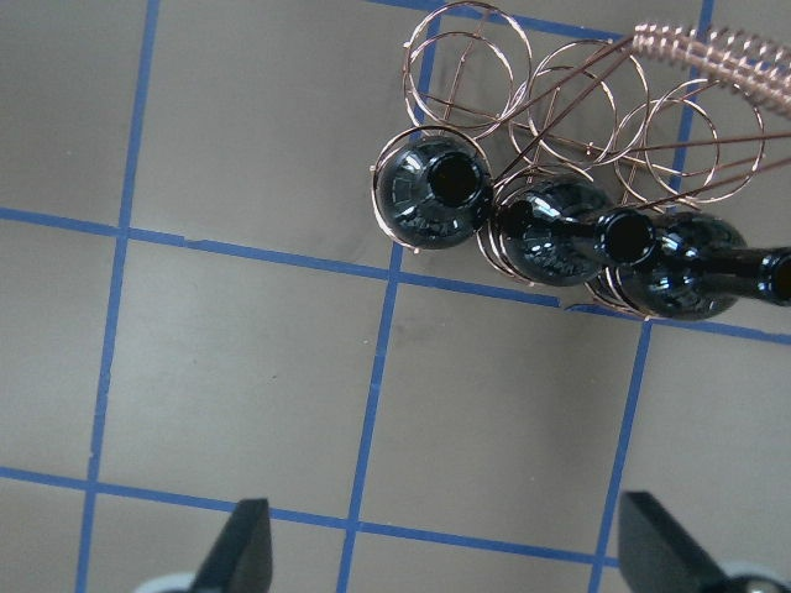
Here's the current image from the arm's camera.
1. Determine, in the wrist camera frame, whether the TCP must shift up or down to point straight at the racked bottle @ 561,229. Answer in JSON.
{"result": "up"}
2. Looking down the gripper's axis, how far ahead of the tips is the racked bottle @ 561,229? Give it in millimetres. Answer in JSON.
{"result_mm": 174}
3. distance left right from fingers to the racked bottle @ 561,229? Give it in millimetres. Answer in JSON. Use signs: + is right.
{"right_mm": 81}
